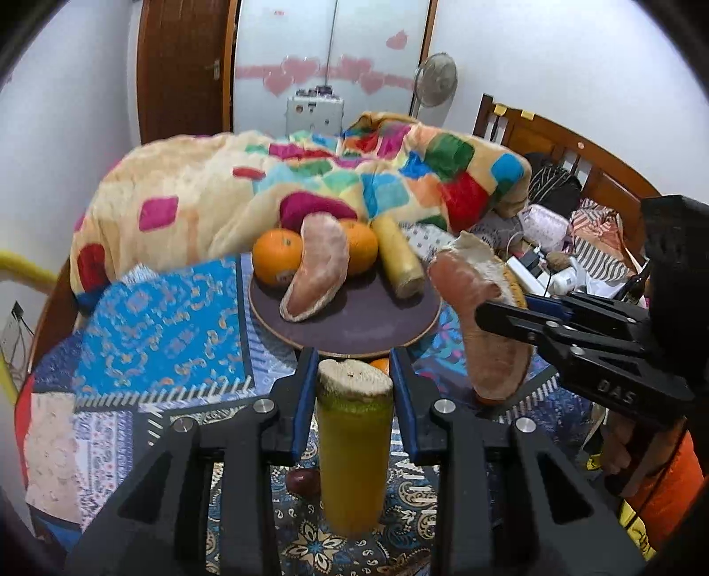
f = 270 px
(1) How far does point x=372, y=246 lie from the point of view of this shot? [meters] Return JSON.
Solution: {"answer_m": 0.287}
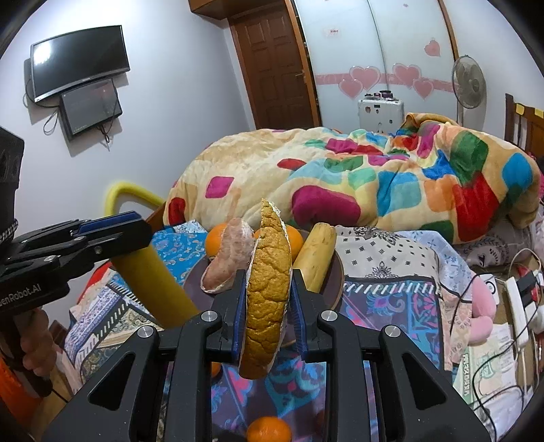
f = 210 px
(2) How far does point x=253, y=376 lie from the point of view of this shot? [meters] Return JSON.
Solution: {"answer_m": 0.096}
